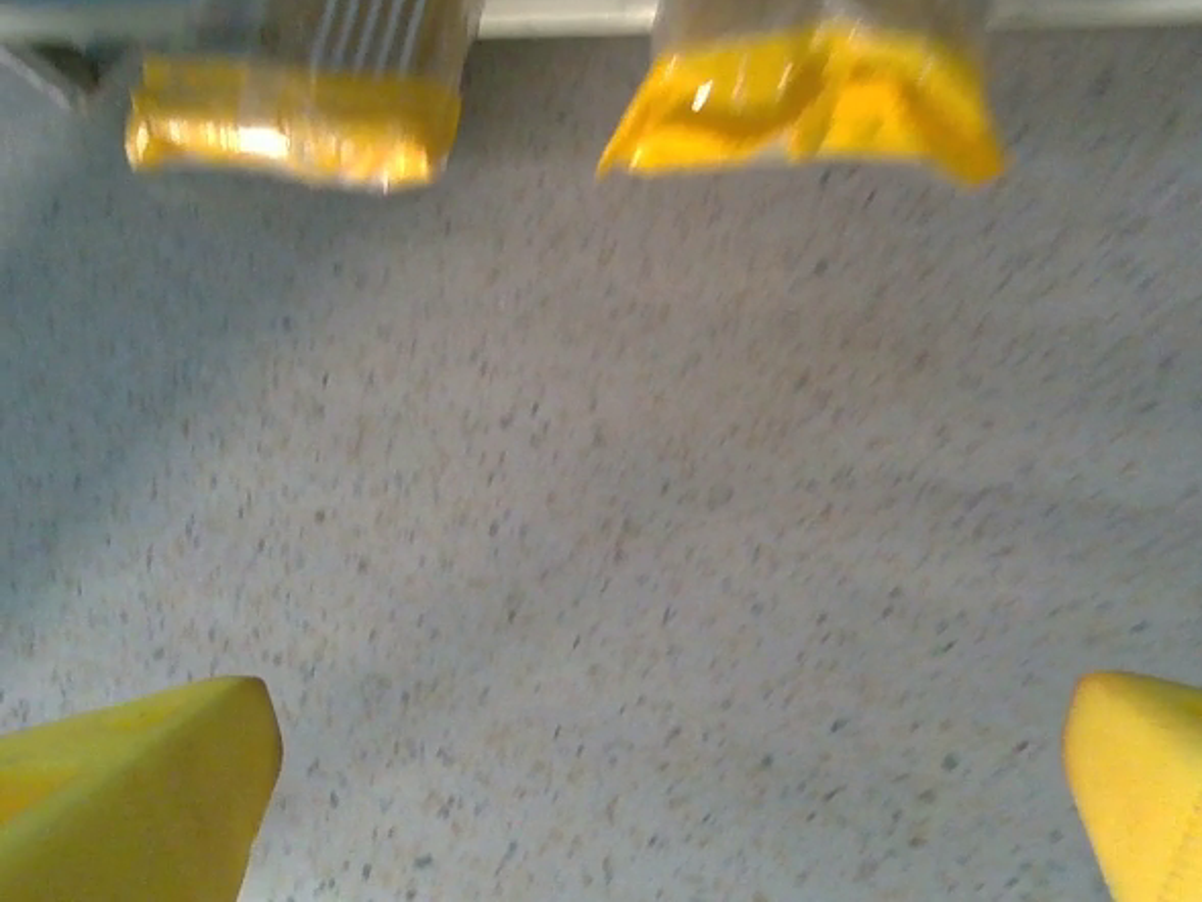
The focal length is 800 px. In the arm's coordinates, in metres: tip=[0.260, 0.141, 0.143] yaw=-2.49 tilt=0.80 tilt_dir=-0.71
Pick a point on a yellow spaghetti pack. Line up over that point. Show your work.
Yellow spaghetti pack: at (819, 39)
Going straight down, the gripper lands at: (771, 696)
Error right in the picture: about 0.026 m
Error up in the picture: about 0.126 m
Picture right, in the arm's axes = (cos(yaw), sin(yaw)) = (cos(-2.49), sin(-2.49)) = (-0.795, -0.606)
Picture up, in the arm's axes = (-sin(yaw), cos(yaw)) = (0.606, -0.795)
Move = error right * picture right + error up * picture up = 0.026 * (-0.795, -0.606) + 0.126 * (0.606, -0.795) = (0.056, -0.116) m
Target = tip + move = (0.260, 0.141) + (0.056, -0.116) = (0.316, 0.025) m
Distance to move = sqrt(0.056^2 + (-0.116)^2) = 0.129 m
Lined up before the move (within 0.02 m)? 0.129 >= 0.02, so no
